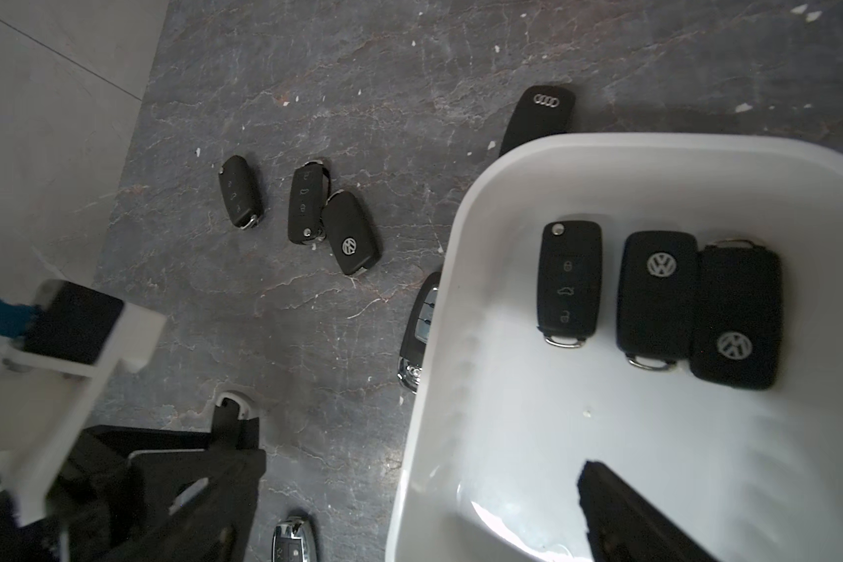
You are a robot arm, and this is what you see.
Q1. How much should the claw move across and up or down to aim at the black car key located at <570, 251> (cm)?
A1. right by 8.4, then up by 1.9

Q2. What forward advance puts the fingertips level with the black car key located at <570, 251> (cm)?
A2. 11.8

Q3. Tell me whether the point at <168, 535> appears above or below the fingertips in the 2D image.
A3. below

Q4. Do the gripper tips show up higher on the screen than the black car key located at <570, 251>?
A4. no

